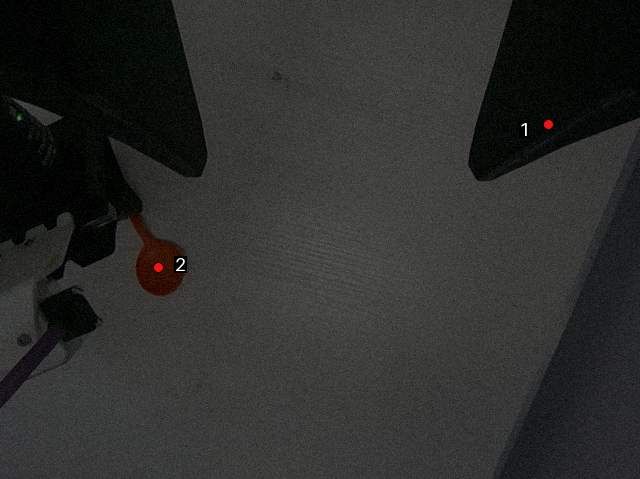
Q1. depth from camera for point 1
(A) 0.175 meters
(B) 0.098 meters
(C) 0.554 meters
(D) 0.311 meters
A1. B

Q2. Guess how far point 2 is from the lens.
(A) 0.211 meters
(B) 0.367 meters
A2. B

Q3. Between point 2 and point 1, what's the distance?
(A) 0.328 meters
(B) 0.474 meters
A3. A

